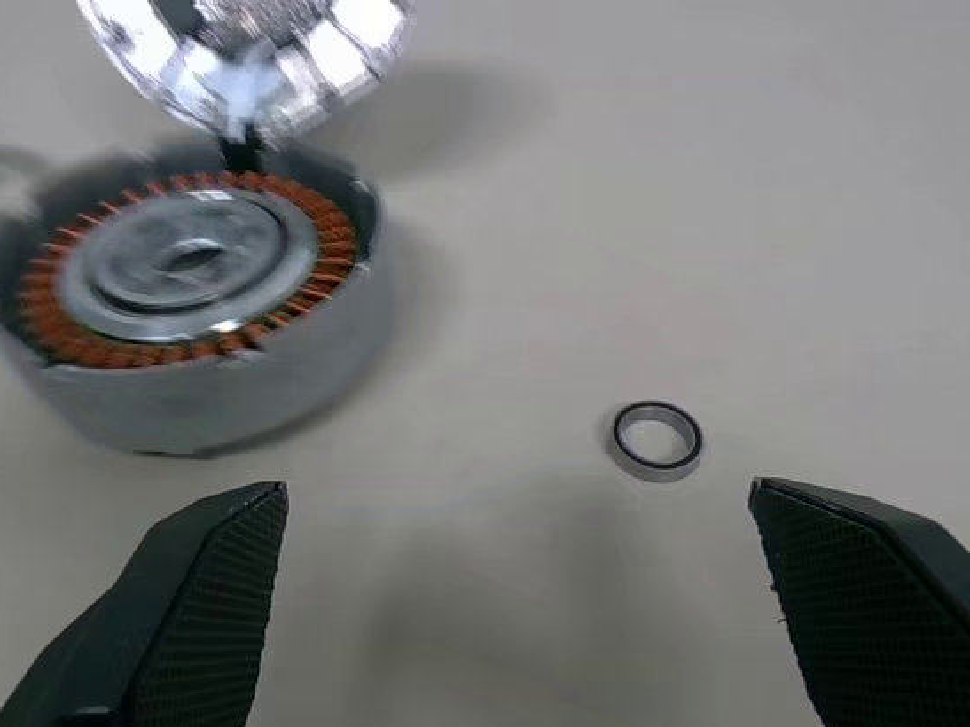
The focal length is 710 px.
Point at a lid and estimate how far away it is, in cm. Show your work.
Pixel: (242, 70)
Opposite edges: (119, 70), (389, 70)
Apparent span = 389 − 119 = 270 px
Actual span ≈ 7.2 cm
Distance = focal length × actual span / apparent span = 710 × 7.2 / 270 = 18.9 cm
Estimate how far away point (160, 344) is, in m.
0.146
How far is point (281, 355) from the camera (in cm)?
14.1
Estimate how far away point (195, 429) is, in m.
0.144
